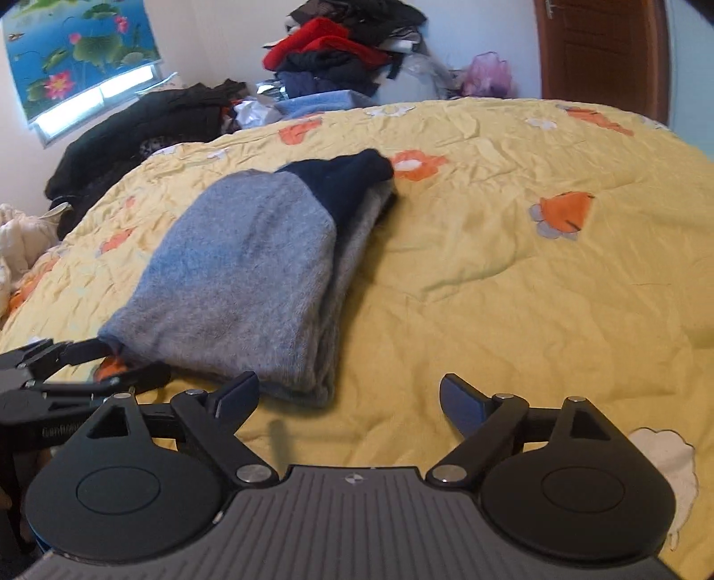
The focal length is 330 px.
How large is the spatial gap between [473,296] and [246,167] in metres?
0.466

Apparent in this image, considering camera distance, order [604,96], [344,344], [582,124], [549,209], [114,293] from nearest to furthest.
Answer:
1. [344,344]
2. [549,209]
3. [114,293]
4. [582,124]
5. [604,96]

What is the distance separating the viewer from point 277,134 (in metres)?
0.592

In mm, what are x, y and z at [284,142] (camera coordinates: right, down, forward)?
(-131, -293, 569)

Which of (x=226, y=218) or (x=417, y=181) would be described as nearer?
(x=226, y=218)

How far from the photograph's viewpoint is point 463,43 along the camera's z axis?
169.5 cm

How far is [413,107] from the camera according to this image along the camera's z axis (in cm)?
60.1

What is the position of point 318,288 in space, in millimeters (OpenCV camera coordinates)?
(-20, -5, 186)

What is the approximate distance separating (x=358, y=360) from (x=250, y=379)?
0.079 metres

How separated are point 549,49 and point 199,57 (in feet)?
9.463

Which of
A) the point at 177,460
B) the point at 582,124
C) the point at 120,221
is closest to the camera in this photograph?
the point at 177,460

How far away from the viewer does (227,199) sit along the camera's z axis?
303mm

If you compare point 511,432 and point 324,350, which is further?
point 324,350

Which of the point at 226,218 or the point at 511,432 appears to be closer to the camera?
the point at 511,432

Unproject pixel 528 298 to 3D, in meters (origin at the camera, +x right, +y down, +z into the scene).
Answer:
(0.113, 0.000, 0.194)

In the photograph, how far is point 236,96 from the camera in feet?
7.495

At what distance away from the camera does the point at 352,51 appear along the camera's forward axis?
145.6 cm

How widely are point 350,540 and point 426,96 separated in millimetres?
2016

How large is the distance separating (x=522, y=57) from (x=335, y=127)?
2.056 m

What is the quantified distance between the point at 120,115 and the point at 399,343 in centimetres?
115.5

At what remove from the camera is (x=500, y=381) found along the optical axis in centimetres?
16.1

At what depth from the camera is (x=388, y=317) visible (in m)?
0.209

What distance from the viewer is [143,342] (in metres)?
0.206
